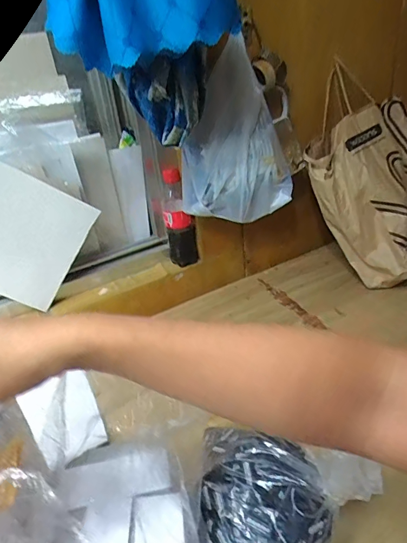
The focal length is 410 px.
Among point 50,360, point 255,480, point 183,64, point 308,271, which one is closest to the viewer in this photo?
point 50,360

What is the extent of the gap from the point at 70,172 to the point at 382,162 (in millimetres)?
563

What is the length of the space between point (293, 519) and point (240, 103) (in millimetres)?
561

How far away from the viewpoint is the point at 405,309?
75.9 centimetres

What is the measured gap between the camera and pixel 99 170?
708 millimetres

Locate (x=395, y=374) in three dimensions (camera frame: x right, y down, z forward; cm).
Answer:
(11.2, 6.0, 23.8)

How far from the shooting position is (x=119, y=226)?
78.2cm

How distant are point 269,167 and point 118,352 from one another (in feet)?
1.673

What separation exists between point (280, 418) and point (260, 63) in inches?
23.86

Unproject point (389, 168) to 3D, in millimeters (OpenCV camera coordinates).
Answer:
(350, -193, 765)

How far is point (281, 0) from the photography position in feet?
2.463

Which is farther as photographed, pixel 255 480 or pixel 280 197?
pixel 280 197

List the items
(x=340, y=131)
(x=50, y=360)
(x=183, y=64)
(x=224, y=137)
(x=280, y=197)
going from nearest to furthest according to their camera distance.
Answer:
(x=50, y=360), (x=183, y=64), (x=224, y=137), (x=280, y=197), (x=340, y=131)

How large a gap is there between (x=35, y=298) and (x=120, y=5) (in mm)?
496

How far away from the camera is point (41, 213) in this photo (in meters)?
0.662

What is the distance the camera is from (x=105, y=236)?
0.773 meters

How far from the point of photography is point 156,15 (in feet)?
1.462

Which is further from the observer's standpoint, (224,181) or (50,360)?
(224,181)

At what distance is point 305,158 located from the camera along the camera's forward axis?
2.467ft

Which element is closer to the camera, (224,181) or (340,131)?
(224,181)

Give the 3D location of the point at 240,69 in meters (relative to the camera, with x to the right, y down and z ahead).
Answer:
(0.057, -0.313, 0.631)

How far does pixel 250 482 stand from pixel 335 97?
0.711m

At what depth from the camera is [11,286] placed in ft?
2.328
